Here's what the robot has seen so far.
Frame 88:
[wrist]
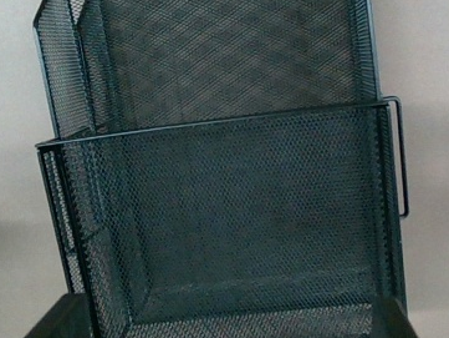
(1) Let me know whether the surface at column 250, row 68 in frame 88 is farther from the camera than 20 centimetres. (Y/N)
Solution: Y.
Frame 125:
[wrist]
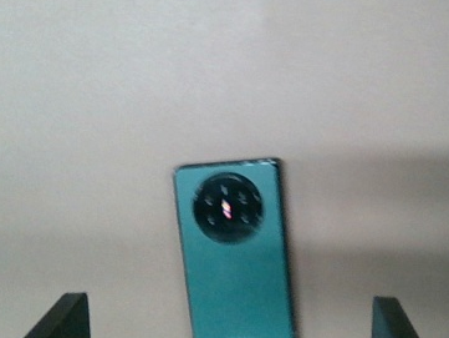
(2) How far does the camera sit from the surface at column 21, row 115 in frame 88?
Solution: Approx. 50.8 centimetres.
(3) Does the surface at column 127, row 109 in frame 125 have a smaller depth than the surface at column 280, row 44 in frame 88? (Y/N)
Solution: Y.
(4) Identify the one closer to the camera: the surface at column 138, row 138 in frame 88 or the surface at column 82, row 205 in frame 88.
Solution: The surface at column 82, row 205 in frame 88.
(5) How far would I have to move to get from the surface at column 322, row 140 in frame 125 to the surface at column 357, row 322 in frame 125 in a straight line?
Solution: Approx. 12.3 centimetres.
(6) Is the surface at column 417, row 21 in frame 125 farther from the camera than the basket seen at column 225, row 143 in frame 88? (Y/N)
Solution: N.
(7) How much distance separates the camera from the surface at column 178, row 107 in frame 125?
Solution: Approx. 32.4 centimetres.
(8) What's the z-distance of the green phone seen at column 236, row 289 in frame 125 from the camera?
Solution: Approx. 32.8 centimetres.
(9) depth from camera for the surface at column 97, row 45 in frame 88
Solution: Approx. 45.3 centimetres.
